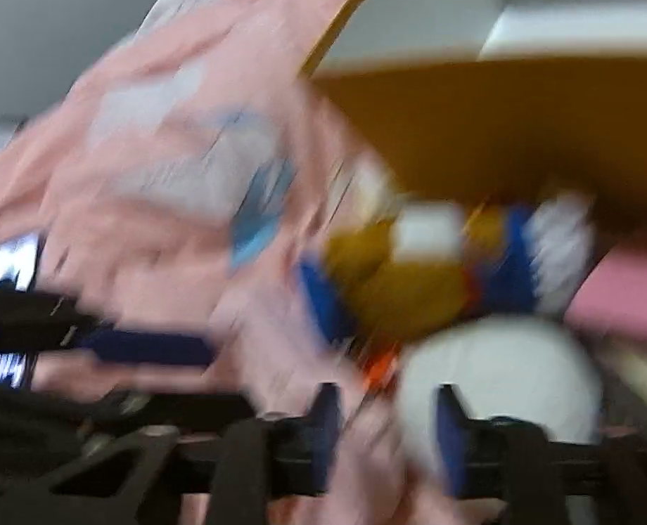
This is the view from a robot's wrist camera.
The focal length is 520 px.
What's the z-distance of the spot at pixel 238,464 from the camera in inches? Round it.
=> 3 inches
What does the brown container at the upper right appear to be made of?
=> It appears to be cardboard.
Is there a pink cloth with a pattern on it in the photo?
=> Yes, a pink cloth with white and blue patterning is visible.
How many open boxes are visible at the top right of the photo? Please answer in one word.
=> One.
Estimate the true distance between the orange box @ 642,135 and the spot at pixel 99,36. Measure in inches. Round it.
=> 57 inches
